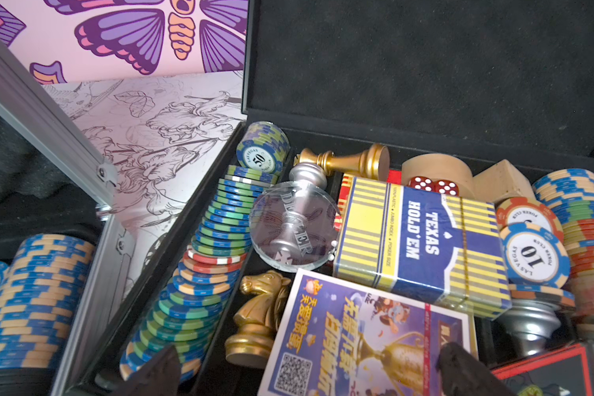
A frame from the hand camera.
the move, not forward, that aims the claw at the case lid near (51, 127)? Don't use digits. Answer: left by fourteen centimetres / up by six centimetres
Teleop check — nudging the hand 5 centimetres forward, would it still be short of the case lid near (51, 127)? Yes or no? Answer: yes
